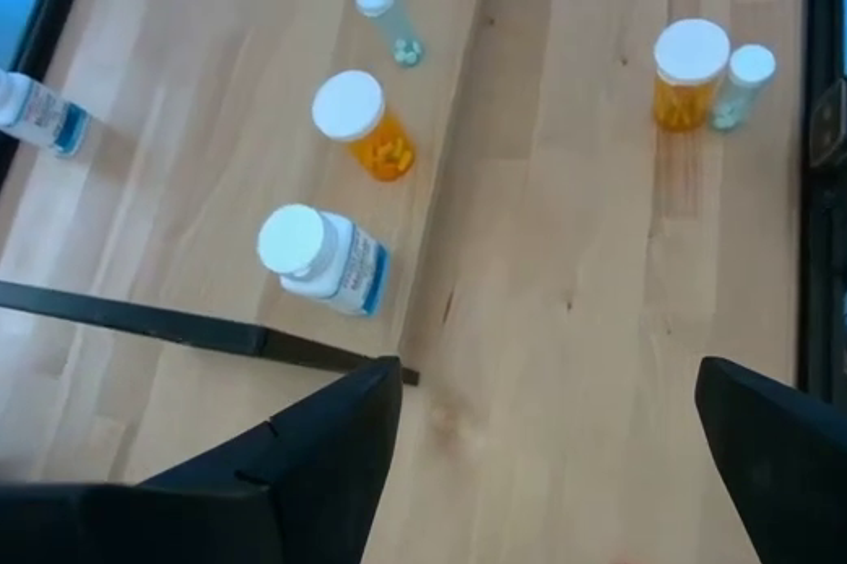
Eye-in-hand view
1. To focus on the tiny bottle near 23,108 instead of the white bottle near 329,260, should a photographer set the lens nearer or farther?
farther
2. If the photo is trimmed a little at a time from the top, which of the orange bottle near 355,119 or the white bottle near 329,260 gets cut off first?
the orange bottle
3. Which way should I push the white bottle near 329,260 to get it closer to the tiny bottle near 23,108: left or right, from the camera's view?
left
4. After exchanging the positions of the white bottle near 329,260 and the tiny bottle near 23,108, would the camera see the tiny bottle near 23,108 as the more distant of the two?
no
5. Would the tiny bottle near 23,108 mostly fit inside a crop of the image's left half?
yes
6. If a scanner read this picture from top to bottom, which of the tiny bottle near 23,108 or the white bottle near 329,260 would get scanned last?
the white bottle
